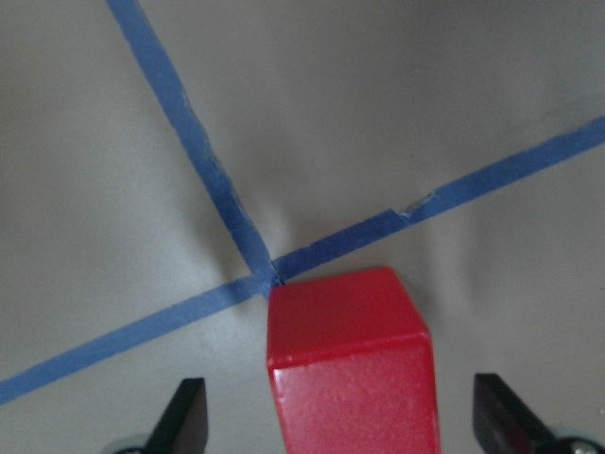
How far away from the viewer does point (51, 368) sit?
180 mm

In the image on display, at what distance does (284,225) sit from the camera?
0.164 meters

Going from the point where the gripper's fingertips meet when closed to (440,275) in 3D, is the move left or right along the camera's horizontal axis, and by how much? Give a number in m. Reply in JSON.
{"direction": "right", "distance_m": 0.042}

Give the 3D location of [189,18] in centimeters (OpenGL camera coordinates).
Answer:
(-3.7, 6.7, -14.1)

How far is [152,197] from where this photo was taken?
159 millimetres

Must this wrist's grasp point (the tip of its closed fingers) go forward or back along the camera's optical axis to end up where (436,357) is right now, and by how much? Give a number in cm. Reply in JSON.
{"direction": "forward", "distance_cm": 2.4}

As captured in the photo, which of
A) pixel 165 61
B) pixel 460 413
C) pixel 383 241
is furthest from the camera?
pixel 460 413

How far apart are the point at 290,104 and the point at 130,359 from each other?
4.75 inches

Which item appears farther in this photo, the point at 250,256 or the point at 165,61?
the point at 250,256

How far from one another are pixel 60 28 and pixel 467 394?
0.208m

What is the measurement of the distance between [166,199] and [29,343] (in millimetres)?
85

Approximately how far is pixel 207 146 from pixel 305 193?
0.126 ft

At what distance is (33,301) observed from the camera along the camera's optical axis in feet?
0.559

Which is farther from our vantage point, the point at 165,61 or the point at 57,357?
the point at 57,357

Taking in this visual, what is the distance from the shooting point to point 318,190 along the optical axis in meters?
0.160

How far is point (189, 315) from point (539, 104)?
15.1 centimetres

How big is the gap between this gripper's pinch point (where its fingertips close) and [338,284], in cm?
3.7

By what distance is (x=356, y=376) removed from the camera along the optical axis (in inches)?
5.01

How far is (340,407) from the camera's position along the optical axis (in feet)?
0.427

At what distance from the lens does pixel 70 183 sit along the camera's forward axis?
15.6 cm

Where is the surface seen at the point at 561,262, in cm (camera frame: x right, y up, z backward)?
(10.1, -1.4, -17.2)

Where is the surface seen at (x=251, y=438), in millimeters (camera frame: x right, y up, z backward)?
(-23, -94, -195)

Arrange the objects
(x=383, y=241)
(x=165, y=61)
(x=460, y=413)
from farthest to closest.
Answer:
(x=460, y=413), (x=383, y=241), (x=165, y=61)

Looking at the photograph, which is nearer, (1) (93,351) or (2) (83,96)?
(2) (83,96)

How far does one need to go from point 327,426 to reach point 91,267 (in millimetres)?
104

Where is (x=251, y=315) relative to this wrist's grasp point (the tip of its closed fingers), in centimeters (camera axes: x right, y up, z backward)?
(-3.3, 2.2, -1.5)

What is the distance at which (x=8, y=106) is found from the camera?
0.483 ft
